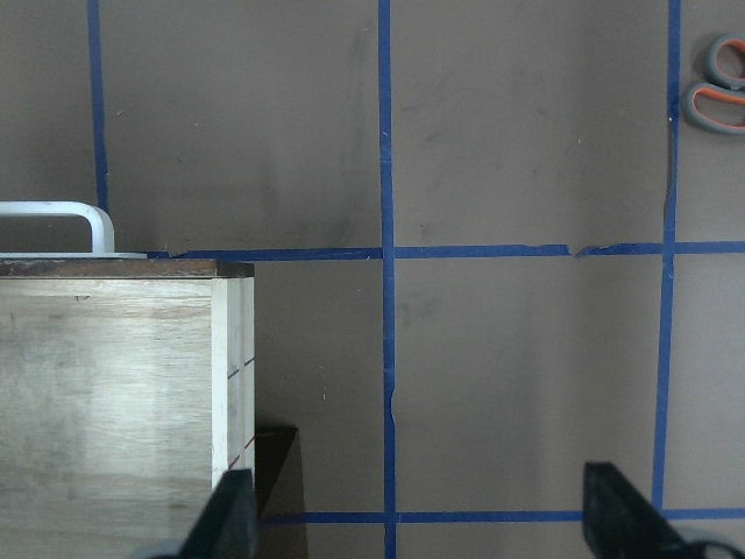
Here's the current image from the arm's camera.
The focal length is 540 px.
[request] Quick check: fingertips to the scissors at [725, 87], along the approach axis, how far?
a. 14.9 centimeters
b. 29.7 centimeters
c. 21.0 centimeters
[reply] b. 29.7 centimeters
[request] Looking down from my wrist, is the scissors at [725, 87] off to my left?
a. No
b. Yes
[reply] a. No
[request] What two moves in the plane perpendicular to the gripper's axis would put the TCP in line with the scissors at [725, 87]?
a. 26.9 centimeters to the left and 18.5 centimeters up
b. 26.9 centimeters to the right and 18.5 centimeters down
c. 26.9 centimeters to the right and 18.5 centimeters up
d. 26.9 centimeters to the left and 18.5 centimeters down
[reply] c. 26.9 centimeters to the right and 18.5 centimeters up
